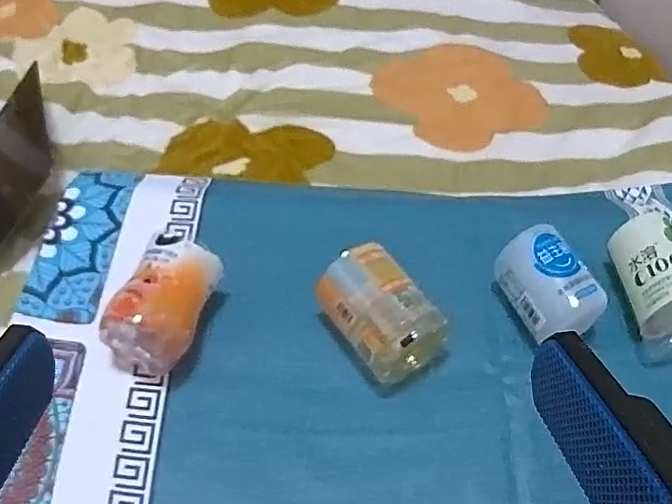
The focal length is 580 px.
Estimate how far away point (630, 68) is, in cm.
95.7
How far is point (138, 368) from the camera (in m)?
0.36
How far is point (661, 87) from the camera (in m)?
0.90
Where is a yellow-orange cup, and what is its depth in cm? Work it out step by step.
Location: (379, 312)
Edges: (344, 339), (416, 286)
Span in the image = sqrt((416 - 344)**2 + (339 - 286)**2) = 89 px
Physical span ~ 5.7 cm
Depth = focal length * physical span / span in the image = 580 * 5.7 / 89 = 37.1 cm
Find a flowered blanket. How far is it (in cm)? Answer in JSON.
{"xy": [301, 44], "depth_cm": 99.0}
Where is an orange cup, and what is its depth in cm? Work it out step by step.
Location: (159, 301)
Edges: (123, 284), (196, 330)
Span in the image = sqrt((196 - 123)**2 + (330 - 284)**2) = 86 px
Physical span ~ 5.4 cm
Depth = focal length * physical span / span in the image = 580 * 5.4 / 86 = 36.4 cm
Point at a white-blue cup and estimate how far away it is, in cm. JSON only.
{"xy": [549, 283], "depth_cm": 35.5}
